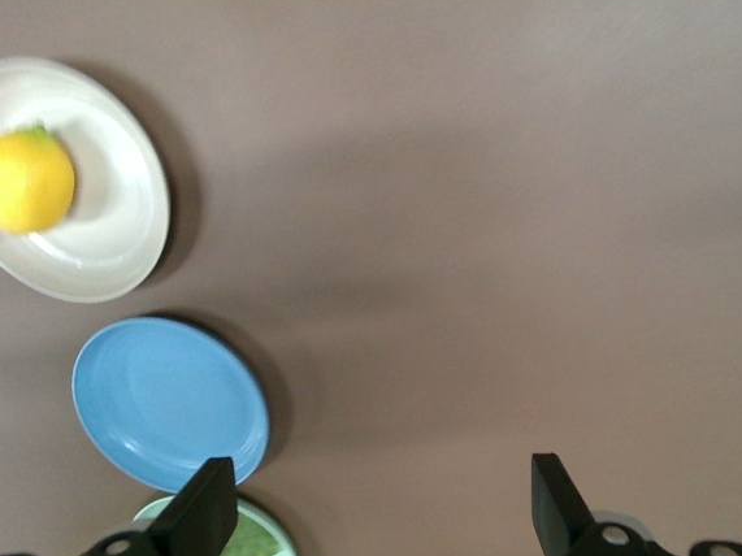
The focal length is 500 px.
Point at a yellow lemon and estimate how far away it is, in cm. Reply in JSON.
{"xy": [33, 179], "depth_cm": 38.7}
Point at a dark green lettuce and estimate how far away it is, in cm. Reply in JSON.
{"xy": [246, 547], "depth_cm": 54.2}
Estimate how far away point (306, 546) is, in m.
0.55
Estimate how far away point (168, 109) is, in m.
0.41
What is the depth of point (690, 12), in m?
0.34
